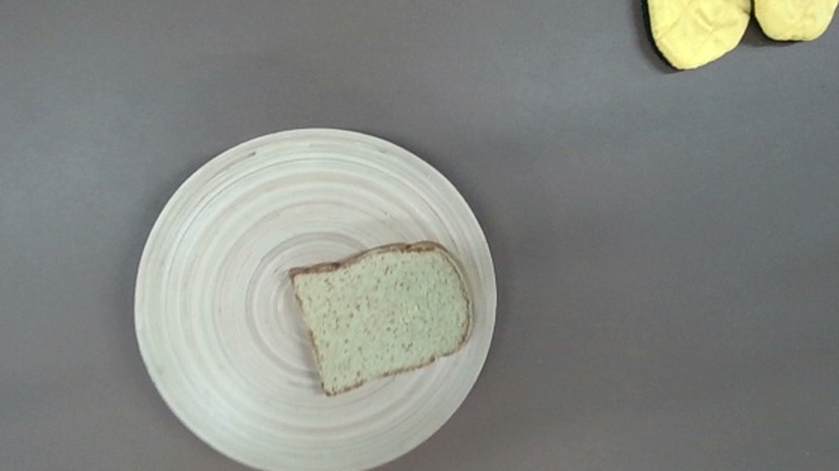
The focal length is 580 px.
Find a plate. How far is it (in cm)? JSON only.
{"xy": [290, 198], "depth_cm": 48.0}
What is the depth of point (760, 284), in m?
0.589
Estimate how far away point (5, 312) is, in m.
0.489
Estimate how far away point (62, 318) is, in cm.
49.9
